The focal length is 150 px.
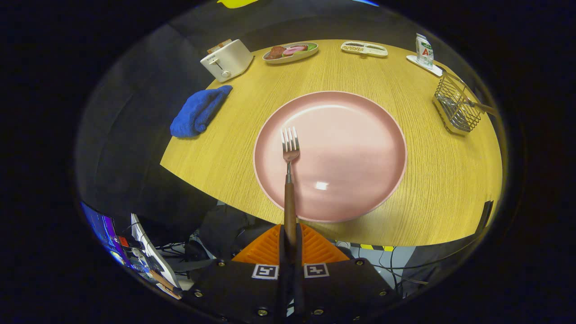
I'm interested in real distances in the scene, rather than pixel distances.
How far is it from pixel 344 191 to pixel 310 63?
38.2cm

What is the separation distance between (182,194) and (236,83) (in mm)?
731

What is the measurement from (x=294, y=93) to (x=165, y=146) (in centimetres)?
71.0

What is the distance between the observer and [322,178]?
0.579 ft

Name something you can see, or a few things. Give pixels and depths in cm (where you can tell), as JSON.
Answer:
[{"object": "pink plate", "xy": [356, 148], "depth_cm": 17.4}, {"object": "white tray", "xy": [435, 70]}, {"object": "round wooden table", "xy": [431, 189]}, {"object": "folded blue cloth", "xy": [198, 111], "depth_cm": 29.1}, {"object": "wire cutlery holder", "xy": [456, 107]}, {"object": "small tray", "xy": [364, 47]}]

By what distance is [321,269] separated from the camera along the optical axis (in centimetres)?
6.1

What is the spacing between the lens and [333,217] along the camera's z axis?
0.468ft

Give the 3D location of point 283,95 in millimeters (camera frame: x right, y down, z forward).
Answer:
(-18, -173, 271)

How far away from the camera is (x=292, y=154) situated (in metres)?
0.19

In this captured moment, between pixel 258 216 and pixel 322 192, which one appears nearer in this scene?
pixel 322 192

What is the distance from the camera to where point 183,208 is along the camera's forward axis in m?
0.67

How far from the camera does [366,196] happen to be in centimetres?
14.7

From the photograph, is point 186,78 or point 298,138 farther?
point 186,78

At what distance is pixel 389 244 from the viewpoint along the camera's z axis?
12.1cm

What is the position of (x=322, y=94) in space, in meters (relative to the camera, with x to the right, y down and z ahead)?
(0.046, -0.127, 0.195)

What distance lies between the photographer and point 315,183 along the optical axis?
0.18m

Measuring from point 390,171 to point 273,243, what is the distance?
0.495 ft

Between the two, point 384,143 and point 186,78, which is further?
point 186,78
